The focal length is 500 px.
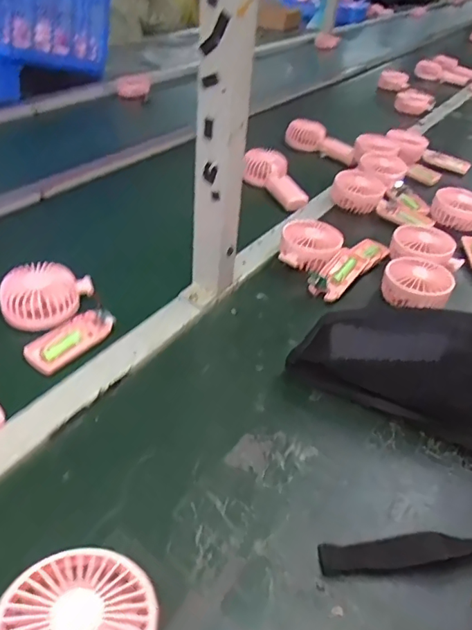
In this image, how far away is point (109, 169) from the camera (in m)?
0.863

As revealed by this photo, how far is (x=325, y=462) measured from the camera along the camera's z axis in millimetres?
468

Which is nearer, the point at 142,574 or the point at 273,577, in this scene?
the point at 142,574

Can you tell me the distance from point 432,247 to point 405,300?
0.110 metres

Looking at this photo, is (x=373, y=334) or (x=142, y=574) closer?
(x=142, y=574)

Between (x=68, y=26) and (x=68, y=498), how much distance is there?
1.190m

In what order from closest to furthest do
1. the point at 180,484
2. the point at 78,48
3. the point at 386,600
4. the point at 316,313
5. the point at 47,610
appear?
the point at 47,610 < the point at 386,600 < the point at 180,484 < the point at 316,313 < the point at 78,48

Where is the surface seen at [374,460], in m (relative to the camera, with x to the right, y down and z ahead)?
(0.132, 0.138, 0.475)

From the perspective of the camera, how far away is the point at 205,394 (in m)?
0.524

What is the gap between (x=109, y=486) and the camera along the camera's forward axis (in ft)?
1.436

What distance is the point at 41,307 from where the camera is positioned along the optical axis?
22.40 inches

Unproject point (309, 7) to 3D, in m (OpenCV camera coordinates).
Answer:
(0.330, -1.377, 2.240)

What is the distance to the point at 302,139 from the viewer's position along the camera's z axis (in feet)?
3.554

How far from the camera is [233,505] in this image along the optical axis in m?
0.427

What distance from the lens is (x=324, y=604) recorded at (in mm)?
370

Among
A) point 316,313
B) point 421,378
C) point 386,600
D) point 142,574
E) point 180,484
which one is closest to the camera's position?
point 142,574

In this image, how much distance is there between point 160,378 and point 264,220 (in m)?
0.442

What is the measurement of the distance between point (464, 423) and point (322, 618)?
23.1cm

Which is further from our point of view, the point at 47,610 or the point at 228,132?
the point at 228,132

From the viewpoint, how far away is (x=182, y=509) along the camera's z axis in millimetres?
427

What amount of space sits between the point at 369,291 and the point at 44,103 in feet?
3.476

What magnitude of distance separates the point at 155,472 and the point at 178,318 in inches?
8.06

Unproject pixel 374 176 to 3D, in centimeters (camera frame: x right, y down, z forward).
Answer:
(24.7, -24.6, 89.1)
